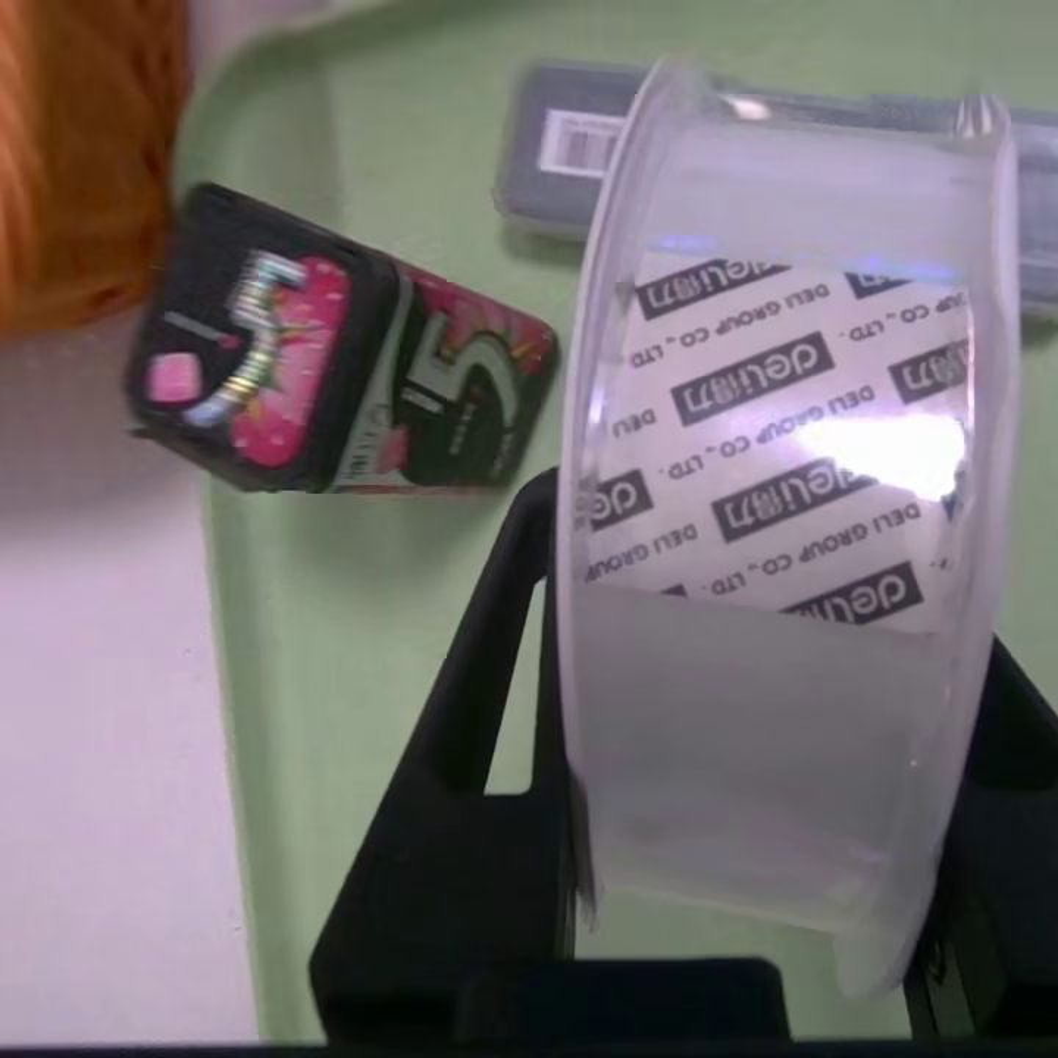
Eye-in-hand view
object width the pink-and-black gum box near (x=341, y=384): 0.04 metres
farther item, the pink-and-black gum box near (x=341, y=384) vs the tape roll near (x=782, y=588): the pink-and-black gum box
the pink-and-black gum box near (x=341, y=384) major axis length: 0.08 metres
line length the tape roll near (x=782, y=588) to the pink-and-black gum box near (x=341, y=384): 0.10 metres
